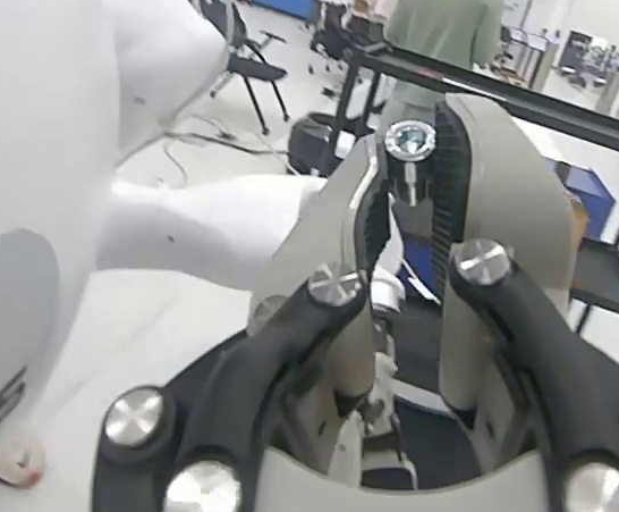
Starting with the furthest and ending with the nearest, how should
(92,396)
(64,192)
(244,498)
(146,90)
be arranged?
(92,396)
(146,90)
(64,192)
(244,498)

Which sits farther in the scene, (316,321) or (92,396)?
(92,396)

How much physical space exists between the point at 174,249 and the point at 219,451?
459 millimetres

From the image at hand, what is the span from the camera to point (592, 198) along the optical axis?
1.612m

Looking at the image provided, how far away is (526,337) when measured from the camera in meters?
0.077

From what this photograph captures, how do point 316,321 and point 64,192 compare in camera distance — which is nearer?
point 316,321

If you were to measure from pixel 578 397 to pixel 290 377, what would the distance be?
38 mm

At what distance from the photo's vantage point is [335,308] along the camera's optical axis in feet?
0.283

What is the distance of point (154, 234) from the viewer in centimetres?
51.9

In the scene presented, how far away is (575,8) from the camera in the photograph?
18.027 ft

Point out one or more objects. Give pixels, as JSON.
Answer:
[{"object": "small bolt", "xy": [408, 140]}]

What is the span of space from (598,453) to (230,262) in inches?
17.95

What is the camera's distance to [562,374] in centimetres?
7.1

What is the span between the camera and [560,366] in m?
0.073

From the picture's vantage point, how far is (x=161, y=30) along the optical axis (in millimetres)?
300

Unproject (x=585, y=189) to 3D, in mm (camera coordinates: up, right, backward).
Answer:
(205, 916, -1660)

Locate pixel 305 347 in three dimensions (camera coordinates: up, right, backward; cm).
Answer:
(-1.3, 0.1, -8.4)

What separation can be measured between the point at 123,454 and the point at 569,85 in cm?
636.1
